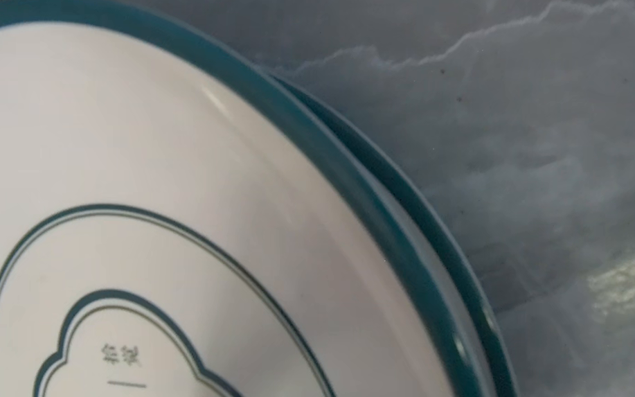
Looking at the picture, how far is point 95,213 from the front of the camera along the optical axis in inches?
4.51

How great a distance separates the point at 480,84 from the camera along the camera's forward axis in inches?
3.95

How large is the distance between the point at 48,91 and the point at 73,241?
0.034m

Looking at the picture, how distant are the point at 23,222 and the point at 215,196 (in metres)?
0.060

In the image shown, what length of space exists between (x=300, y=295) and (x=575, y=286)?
6.0 centimetres

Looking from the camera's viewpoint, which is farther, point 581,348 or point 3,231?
point 3,231

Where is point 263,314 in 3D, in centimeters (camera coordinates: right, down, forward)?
(-1.2, 2.4, 10.2)

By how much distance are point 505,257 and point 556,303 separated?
0.048 feet

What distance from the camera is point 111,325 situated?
121 mm

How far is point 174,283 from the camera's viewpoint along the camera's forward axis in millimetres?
111

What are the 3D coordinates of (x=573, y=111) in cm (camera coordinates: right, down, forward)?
(5.3, -1.7, 9.5)

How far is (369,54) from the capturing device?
10.7 cm

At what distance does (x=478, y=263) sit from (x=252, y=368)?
0.186ft

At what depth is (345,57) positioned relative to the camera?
0.357 ft

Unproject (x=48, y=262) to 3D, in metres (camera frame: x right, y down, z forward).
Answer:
(-0.070, 0.016, 0.125)

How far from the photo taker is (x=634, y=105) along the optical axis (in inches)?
3.61

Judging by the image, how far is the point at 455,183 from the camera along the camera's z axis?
0.343ft

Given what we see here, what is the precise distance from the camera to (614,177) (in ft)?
0.309

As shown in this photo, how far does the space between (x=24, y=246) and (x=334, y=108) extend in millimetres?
89

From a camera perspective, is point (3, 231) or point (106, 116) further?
point (3, 231)
